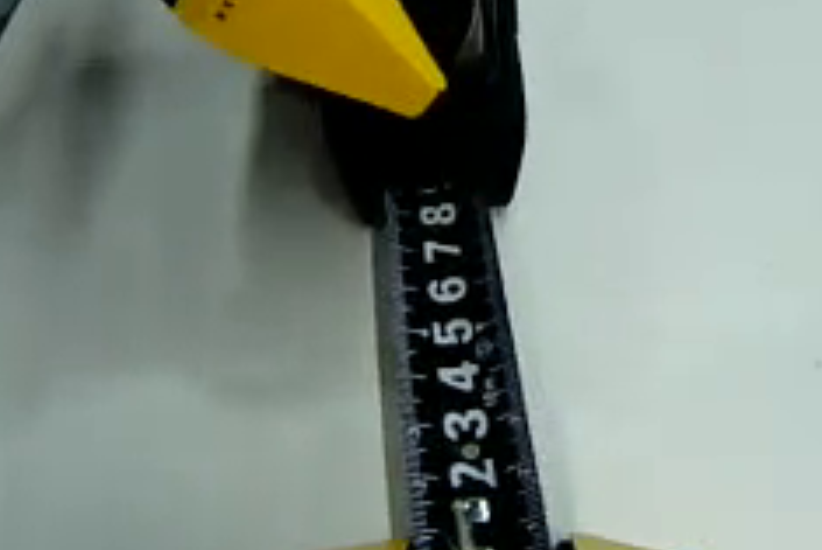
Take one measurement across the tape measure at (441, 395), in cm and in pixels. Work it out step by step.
Real size: about 2.5 cm
Edges: (386, 406), (520, 381)
Apparent size = sqrt((520 - 386)^2 + (406 - 381)^2) = 136 px
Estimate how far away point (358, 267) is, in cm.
16.7
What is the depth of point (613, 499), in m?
0.130
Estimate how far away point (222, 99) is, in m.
0.208
